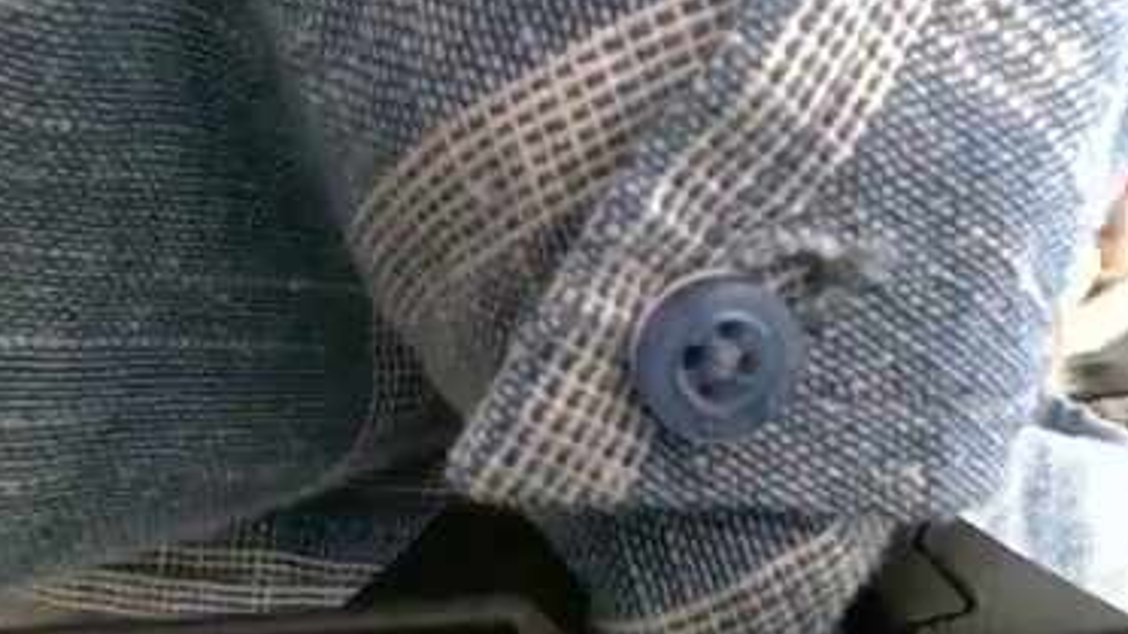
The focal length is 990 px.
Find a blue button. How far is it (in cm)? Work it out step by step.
Location: (720, 338)
Edge pixels: (677, 435), (753, 283)
Apparent size = √((753 - 677)² + (435 - 283)²) = 170 px
Physical size ≈ 1.1 cm
Depth = focal length × physical size / apparent size = 990 × 1.1 / 170 = 6.4 cm
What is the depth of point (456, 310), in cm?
7.4
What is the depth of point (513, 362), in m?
0.065
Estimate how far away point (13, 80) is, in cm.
7.2
